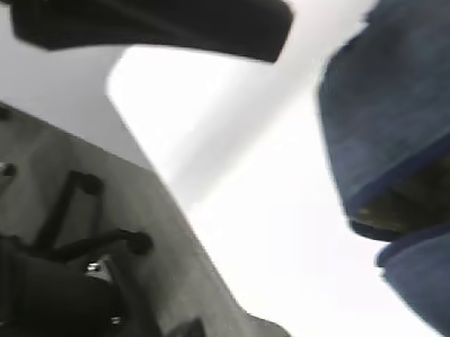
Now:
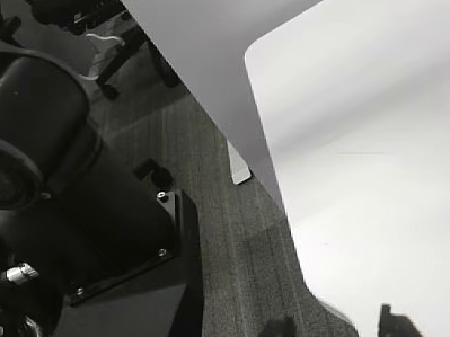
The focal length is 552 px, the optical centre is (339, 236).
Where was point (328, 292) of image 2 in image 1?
[258, 306]
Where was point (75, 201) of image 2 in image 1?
[24, 317]
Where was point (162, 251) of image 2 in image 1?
[116, 319]
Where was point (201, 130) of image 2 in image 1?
hidden
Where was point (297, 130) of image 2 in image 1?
[189, 156]
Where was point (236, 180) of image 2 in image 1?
hidden
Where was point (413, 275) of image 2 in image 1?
[316, 274]
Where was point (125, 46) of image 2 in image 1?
out of view
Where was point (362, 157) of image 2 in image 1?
[250, 172]
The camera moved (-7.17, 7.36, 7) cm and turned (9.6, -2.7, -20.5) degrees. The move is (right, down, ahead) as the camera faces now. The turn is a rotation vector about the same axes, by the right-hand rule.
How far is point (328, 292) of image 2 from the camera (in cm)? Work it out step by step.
In image 1: (258, 306)
Lens distortion: small
Without the rotation = (258, 306) rotated by (-9.6, 2.7, 20.5) degrees = (245, 371)
Parallax in x = 245 - 328 = -83 px
Pixels from centre = 245 - 339 = -94 px
Depth = (focal length · move right - pixels from centre · move ahead) / parallax = (552 · (-7.17) - (-94) · 7) / (-83) = (-3957.84 - (-658)) / (-83) = -3299.84 / (-83) = 39.8 cm
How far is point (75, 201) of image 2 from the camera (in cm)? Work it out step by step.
In image 1: (24, 317)
Lens distortion: small
Without the rotation = (24, 317) rotated by (-9.6, 2.7, 20.5) degrees = (26, 297)
Parallax in y = 297 - 201 = 96 px
Pixels from centre = 297 - 236 = 61 px
Depth = (focal length · move down - pixels from centre · move ahead) / parallax = (552 · 7.36 - 61 · 7) / 96 = (4062.72 - 427) / 96 = 3635.72 / 96 = 37.9 cm
